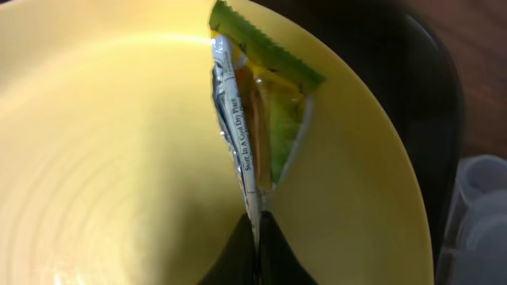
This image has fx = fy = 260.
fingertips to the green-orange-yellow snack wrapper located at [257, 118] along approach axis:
2.4 centimetres.
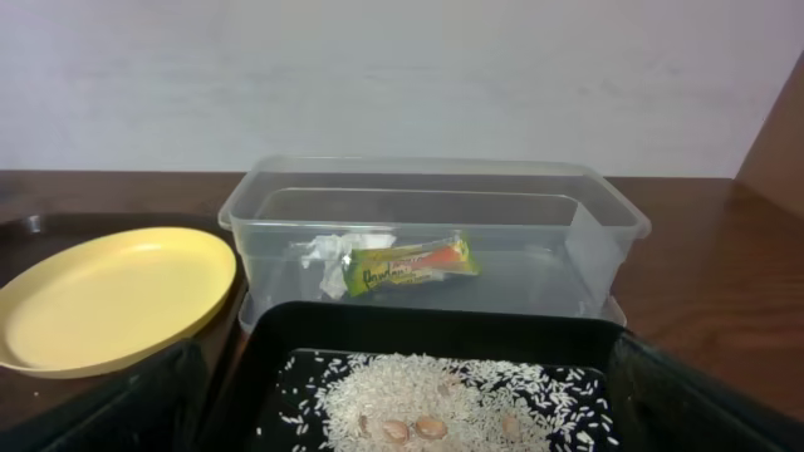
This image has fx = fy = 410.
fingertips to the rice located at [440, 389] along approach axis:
14.0 centimetres.
